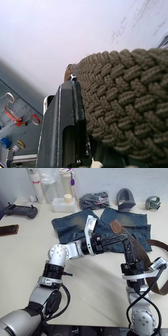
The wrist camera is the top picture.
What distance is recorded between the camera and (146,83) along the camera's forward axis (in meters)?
0.055

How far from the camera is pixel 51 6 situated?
70.6 cm

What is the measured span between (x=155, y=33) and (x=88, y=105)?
0.658 metres

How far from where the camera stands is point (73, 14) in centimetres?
69.0

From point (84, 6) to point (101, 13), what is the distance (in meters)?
0.091

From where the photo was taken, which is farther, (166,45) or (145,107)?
(166,45)

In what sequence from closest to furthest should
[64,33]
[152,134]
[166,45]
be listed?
[152,134] → [166,45] → [64,33]

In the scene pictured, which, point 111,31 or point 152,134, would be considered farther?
point 111,31

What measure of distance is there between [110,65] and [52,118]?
3.6 centimetres

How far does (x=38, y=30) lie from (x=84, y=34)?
28.7cm

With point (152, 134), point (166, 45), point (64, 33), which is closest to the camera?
point (152, 134)

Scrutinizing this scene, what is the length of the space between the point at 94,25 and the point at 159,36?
29.3 cm

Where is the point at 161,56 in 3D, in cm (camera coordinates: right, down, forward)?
(2.9, -1.1, 5.4)

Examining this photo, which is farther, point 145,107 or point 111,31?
point 111,31

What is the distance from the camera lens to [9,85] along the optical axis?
791 mm

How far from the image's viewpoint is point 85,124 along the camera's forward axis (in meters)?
0.062

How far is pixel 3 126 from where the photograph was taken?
1.005 meters

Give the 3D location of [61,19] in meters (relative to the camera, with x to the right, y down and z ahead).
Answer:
(-0.121, -0.344, 0.722)

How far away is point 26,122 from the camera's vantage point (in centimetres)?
86.3

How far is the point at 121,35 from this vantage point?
25.96 inches

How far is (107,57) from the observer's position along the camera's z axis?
63 mm

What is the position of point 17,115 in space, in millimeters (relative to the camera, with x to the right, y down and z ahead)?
(-439, 210, 872)
